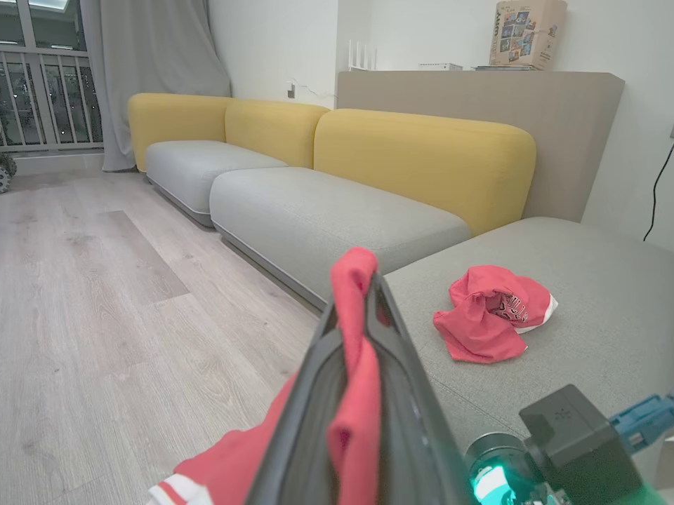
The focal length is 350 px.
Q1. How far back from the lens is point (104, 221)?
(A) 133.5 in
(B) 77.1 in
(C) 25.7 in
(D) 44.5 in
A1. (B)

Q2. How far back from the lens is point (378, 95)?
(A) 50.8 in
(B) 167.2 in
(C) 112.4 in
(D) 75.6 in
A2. (D)

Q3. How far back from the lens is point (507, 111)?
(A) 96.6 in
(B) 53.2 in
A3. (B)

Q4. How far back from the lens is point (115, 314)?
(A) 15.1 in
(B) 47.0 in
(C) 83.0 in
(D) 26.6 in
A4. (B)

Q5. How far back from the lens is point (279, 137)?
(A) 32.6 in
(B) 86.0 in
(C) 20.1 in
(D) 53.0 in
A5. (B)

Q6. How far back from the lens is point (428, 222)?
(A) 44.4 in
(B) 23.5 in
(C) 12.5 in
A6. (A)

